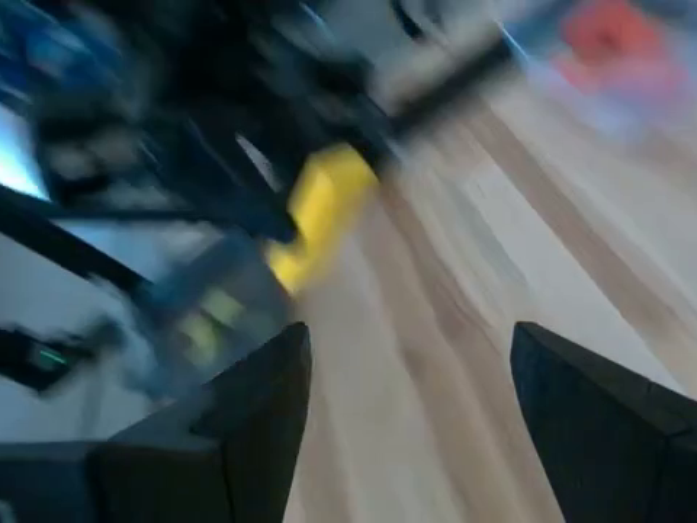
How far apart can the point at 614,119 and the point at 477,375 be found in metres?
0.277

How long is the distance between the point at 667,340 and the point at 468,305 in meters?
0.157

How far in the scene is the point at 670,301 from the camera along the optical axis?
33.1cm

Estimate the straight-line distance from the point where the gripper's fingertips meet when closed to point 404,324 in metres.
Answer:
0.350

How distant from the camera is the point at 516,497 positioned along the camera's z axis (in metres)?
0.320

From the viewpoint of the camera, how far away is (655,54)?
0.447 m

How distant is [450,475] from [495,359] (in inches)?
3.85

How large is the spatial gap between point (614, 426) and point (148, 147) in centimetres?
20.7

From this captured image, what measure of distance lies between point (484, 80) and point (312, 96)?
1.348ft

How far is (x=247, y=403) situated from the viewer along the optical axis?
0.068 meters

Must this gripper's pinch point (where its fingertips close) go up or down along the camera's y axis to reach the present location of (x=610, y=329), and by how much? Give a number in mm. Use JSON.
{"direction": "down", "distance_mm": 31}

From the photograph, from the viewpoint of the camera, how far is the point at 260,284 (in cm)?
55.2

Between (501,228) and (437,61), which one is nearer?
(501,228)

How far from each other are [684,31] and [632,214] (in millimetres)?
222

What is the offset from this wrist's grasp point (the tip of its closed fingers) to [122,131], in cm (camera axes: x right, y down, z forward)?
(-11.2, -7.6, 9.8)

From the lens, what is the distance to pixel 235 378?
77 millimetres

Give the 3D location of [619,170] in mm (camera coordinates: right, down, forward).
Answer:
(244, -82, 413)

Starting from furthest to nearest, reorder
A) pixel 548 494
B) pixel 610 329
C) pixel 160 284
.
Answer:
1. pixel 160 284
2. pixel 610 329
3. pixel 548 494

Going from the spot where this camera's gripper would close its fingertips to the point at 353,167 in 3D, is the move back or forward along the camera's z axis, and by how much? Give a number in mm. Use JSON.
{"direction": "forward", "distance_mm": 89}

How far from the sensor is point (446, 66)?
0.629 metres

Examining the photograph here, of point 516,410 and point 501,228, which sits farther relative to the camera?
point 501,228

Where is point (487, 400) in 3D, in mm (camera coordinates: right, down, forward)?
(111, 110, 369)

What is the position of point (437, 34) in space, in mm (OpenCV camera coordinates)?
(135, -343, 705)

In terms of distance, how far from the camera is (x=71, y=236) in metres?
0.600

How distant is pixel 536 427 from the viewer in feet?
0.298

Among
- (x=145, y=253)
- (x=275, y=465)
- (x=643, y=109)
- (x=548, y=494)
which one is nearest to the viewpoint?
(x=275, y=465)

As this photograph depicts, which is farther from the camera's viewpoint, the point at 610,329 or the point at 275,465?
the point at 610,329
